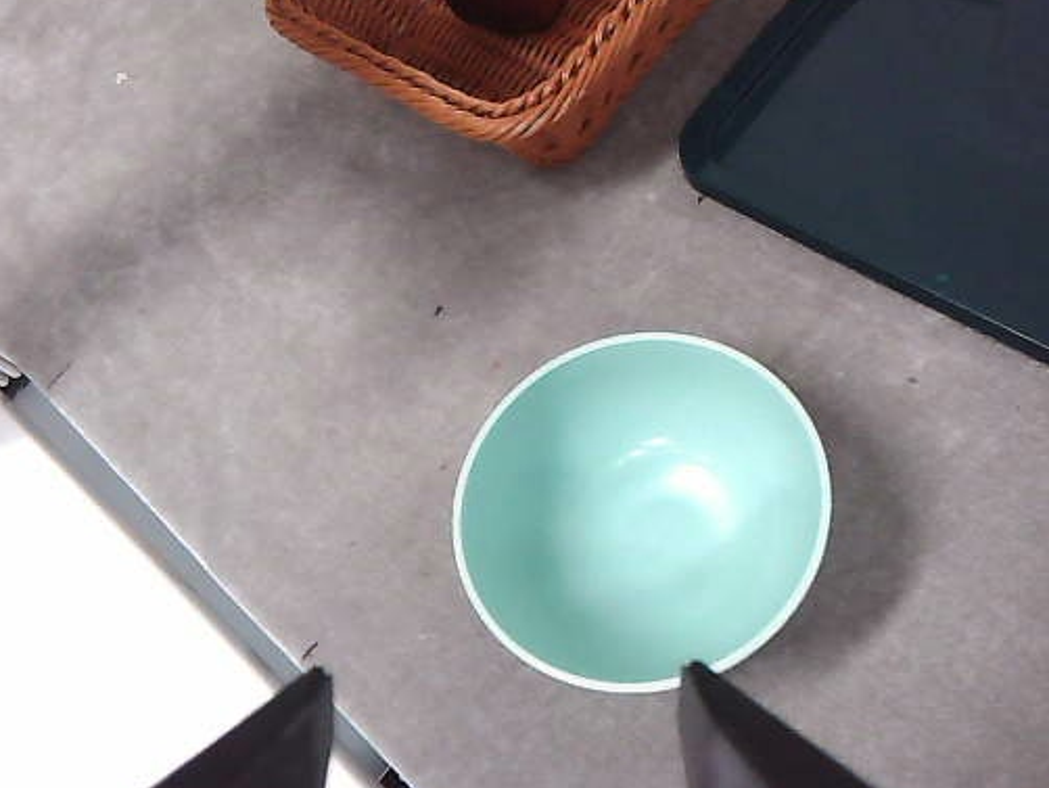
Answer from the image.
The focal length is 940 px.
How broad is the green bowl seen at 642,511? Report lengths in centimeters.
Around 12.6 cm, I'd say.
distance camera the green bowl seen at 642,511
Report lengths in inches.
Approximately 13.9 in.
